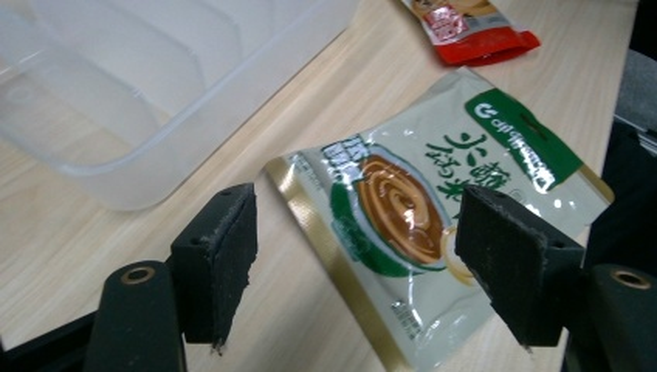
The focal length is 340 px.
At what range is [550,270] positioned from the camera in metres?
0.06

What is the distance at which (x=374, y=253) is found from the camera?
0.16 metres

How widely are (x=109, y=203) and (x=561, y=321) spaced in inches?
6.48

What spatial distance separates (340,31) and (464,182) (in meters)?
0.14

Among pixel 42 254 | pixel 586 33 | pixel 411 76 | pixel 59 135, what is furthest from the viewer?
pixel 586 33

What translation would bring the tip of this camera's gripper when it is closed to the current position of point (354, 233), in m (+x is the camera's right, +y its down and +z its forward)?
(0.003, 0.015, 0.047)

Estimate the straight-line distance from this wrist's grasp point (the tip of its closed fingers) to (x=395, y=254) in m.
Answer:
0.05

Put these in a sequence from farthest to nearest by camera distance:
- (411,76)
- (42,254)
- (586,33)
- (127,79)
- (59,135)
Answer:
1. (586,33)
2. (411,76)
3. (127,79)
4. (59,135)
5. (42,254)

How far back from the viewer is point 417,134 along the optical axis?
0.633 ft

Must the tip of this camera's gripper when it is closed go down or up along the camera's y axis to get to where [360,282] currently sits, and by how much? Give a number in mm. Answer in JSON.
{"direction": "down", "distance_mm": 37}

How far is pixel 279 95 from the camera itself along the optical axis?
8.41 inches

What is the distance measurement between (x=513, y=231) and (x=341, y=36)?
0.22 m

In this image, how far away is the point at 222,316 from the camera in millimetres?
71

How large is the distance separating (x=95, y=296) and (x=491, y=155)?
8.50 inches

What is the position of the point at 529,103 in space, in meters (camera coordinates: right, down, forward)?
(0.144, -0.060, 0.239)

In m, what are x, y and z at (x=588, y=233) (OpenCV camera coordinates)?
(0.148, 0.027, 0.191)

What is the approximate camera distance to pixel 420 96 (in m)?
0.22

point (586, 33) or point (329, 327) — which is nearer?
point (329, 327)

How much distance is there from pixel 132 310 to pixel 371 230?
0.380 ft

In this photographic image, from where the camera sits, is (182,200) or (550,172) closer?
(182,200)

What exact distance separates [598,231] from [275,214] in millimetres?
279

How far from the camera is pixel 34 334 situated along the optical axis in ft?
0.44

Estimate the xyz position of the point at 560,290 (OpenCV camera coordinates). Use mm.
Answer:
(45, 20, 65)

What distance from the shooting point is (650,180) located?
303mm

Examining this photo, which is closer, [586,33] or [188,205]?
[188,205]

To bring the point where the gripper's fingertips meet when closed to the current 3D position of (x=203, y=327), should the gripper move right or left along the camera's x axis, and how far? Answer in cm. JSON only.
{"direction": "left", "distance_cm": 3.5}

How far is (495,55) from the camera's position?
0.25m
